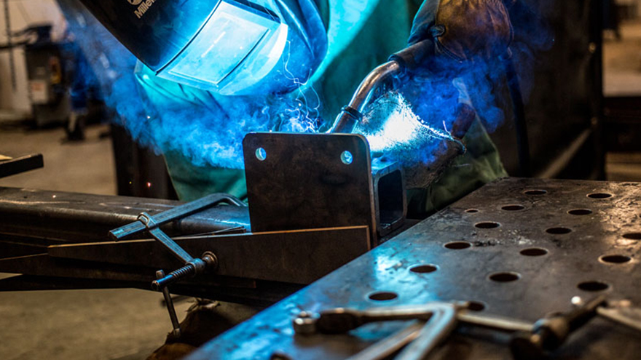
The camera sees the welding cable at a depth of 1.57 meters.
